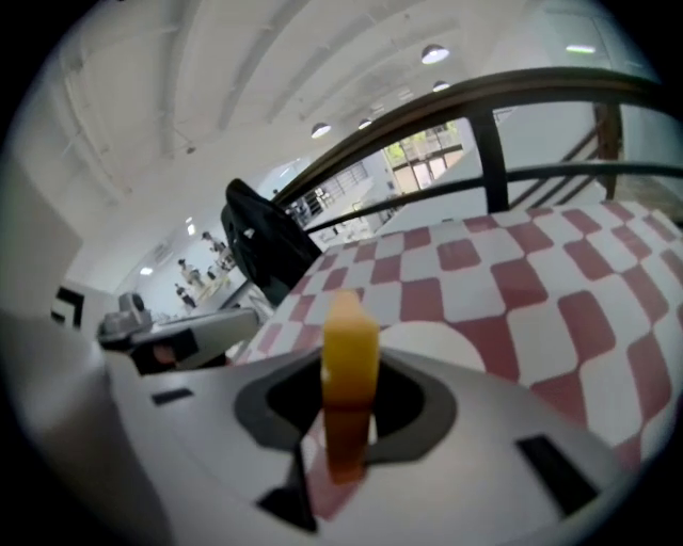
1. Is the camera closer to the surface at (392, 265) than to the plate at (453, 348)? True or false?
False
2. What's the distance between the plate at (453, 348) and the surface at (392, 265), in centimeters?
20.2 cm
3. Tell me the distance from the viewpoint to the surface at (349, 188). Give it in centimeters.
584.5 cm
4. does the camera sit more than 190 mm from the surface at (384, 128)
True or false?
True
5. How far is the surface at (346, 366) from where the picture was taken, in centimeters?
7.0 cm
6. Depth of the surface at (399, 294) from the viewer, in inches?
9.9 in
